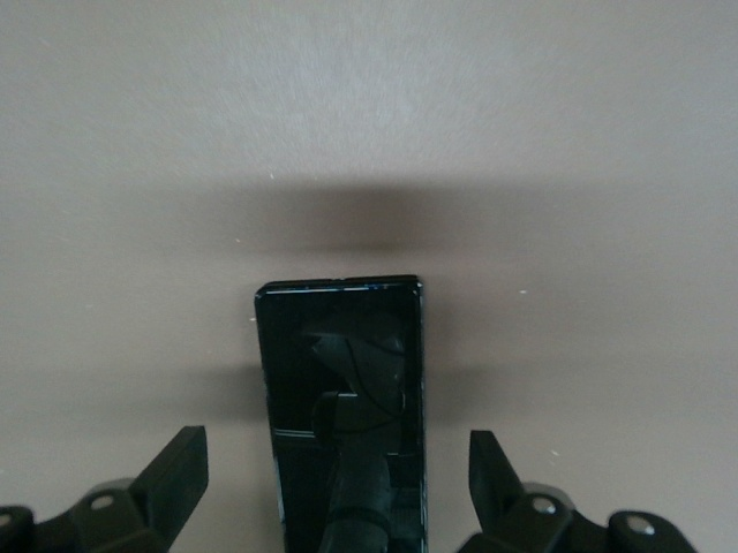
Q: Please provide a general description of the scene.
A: A dark, glossy smartphone lies on a plain, light greyish surface, with its lower end cut off by the bottom edge of the photo. Two black gripper fingers are visible, one on each side of it. Soft shadows fall across the surface, and a few tiny pale specks are scattered over it.
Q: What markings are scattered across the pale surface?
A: A few tiny whitish specks.
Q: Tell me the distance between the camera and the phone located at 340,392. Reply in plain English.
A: That's 197 millimeters.
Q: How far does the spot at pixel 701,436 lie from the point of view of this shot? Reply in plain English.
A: The depth is 214 millimeters.
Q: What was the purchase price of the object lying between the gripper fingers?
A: The photo cannot show that.
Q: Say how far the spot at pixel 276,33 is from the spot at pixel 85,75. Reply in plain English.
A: 76 millimeters
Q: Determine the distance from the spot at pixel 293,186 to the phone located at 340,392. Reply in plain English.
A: ~91 millimeters
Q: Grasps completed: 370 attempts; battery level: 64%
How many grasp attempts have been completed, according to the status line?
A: 370 attempts.
